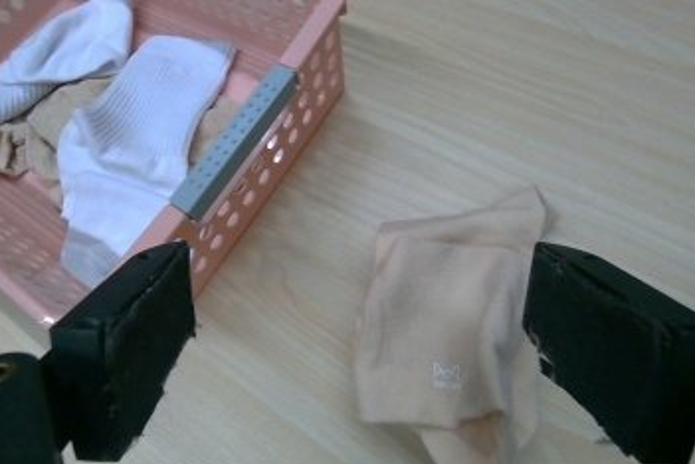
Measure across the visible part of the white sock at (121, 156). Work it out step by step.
Real size ≈ 15.9 cm
Opposite edges: (66, 237), (201, 42)
Size in the image = √((201 - 66)² + (237 - 42)²) = 237 px
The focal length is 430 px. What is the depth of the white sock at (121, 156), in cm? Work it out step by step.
Distance from the camera = focal length × real size / size in the image = 430 × 15.9 / 237 = 28.8 cm
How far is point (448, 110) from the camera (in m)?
0.265
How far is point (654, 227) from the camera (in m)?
0.222
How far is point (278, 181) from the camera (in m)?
0.261
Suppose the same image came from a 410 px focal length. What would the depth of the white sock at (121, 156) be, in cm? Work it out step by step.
Distance from the camera = focal length × real size / size in the image = 410 × 15.9 / 237 = 27.5 cm
